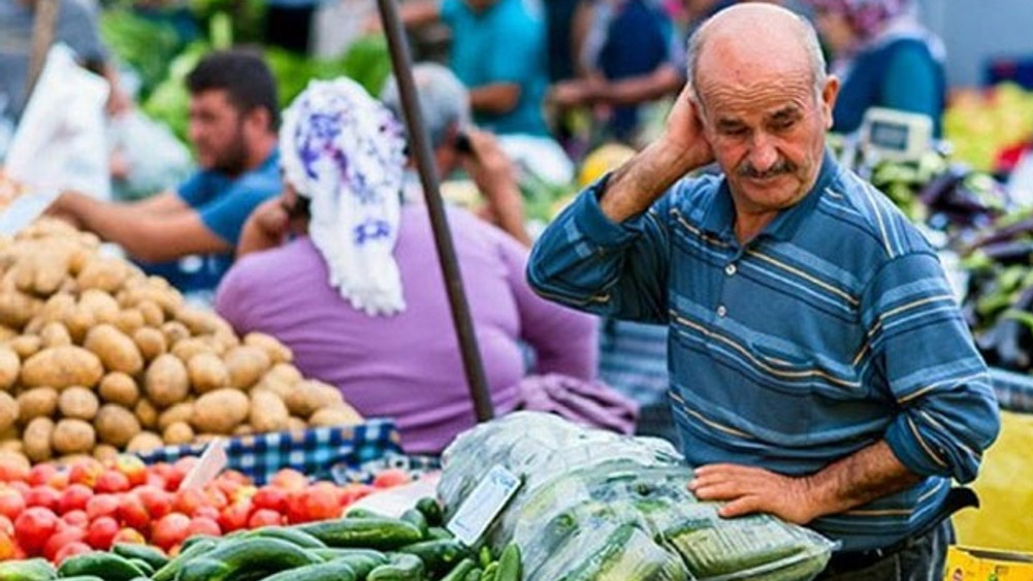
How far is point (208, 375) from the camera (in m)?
10.60
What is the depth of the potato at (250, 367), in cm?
1073.6
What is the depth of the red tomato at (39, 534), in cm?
848.0
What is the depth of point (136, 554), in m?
7.77
